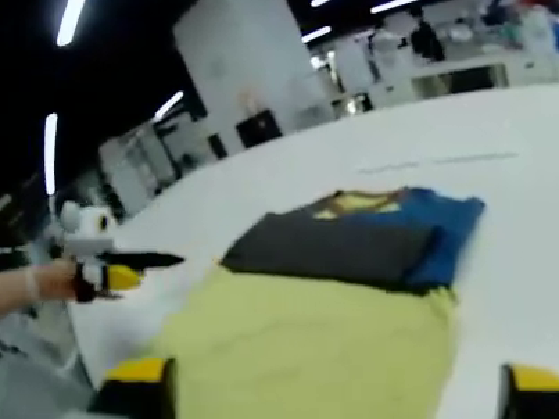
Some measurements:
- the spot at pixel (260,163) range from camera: 1.070 metres
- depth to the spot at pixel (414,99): 2.055 metres
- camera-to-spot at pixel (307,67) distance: 3.170 metres
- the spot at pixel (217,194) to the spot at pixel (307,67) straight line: 2.819 metres
